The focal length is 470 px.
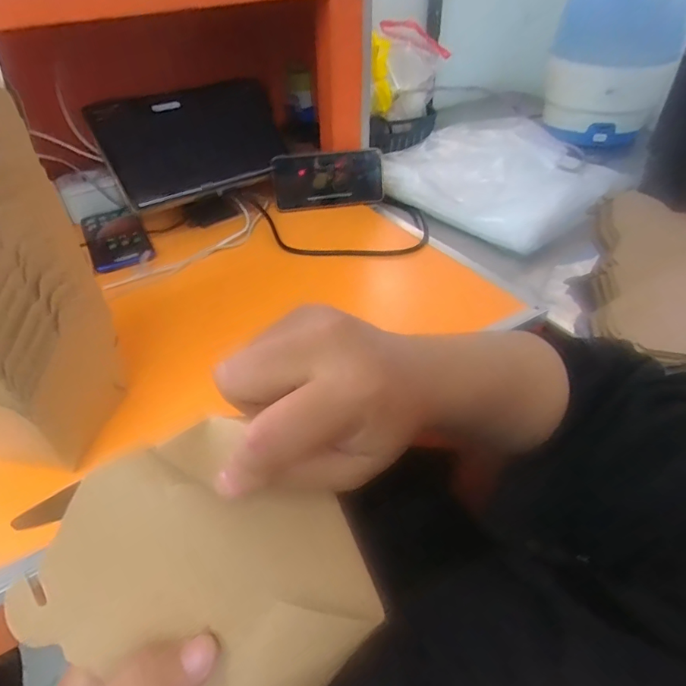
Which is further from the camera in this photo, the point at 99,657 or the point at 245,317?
the point at 245,317

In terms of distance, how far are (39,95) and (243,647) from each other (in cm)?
76.6

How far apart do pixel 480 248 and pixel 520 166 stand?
0.13 m

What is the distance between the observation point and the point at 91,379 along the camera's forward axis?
359 mm

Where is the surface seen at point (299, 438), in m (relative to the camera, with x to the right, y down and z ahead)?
(-0.014, 0.032, 0.154)

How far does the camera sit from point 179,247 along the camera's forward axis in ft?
2.07

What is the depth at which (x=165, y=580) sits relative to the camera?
172mm

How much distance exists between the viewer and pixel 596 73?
859mm

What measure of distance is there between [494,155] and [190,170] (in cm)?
46.2

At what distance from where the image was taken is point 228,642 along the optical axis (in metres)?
0.17

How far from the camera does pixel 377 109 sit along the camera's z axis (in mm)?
851

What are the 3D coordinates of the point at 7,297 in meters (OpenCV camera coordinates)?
(-0.206, -0.028, 0.287)

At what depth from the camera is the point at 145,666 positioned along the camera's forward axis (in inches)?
6.26

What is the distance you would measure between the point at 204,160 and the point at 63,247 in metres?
0.47

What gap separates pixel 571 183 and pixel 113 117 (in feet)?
2.22

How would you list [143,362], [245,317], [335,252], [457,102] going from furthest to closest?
[457,102] → [335,252] → [245,317] → [143,362]

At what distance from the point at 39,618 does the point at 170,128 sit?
2.268ft

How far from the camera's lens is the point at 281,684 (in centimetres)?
17.4

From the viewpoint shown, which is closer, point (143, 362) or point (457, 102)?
point (143, 362)

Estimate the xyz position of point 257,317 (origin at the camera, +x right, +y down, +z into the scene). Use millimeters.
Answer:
(-103, -31, 562)

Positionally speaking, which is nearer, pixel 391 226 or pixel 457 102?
pixel 391 226

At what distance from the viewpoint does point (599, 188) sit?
694 mm

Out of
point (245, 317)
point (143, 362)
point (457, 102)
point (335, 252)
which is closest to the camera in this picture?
point (143, 362)
